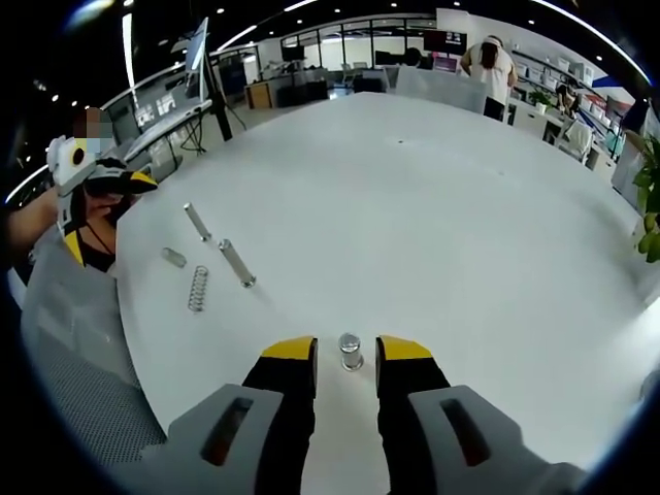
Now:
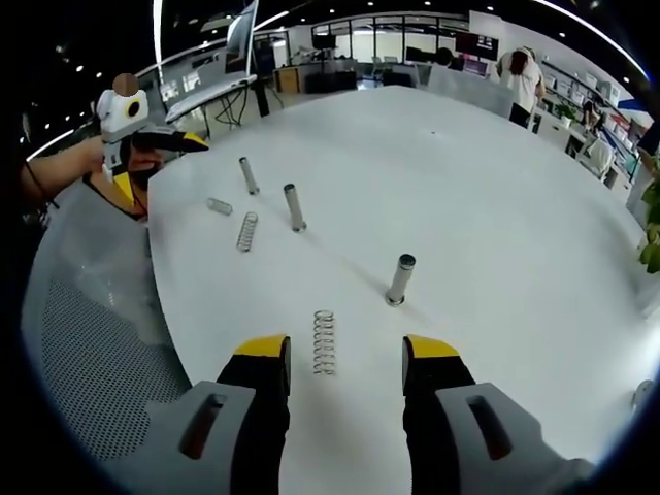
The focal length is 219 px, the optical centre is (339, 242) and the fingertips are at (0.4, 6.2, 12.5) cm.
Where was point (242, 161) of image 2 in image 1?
[188, 209]
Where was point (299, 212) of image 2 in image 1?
[244, 268]
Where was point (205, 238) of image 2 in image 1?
[163, 295]
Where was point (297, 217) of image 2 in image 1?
[243, 272]
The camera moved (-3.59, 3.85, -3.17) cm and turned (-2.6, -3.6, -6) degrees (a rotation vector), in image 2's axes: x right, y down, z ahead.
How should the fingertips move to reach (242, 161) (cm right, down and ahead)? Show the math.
In image 1: (188, 209)
Lens distortion: too large to triangulate
Estimated depth ≈ 26.1 cm
Right of the camera ≈ -13.1 cm
Down from the camera ≈ -11.0 cm
Offset = (right, down, depth) - fingertips = (-13.1, -11.0, 26.1) - (0.4, 6.2, 12.5) = (-13.5, -17.2, 13.6) cm
If I closed now, would that point be between the fingertips? no
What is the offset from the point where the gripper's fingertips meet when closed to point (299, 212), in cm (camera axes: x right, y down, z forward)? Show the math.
In image 1: (244, 268)
Lens distortion: too large to triangulate
Estimated depth ≈ 22.6 cm
Right of the camera = (x - centre x) × depth / focal length = (299 - 339) × 22.6 / 219 = -4.1 cm
Down from the camera = (y - centre y) × depth / focal length = (212 - 242) × 22.6 / 219 = -3.1 cm
Offset = (right, down, depth) - fingertips = (-4.1, -3.1, 22.6) - (0.4, 6.2, 12.5) = (-4.5, -9.3, 10.1) cm
If I closed now, would that point be between the fingertips? no
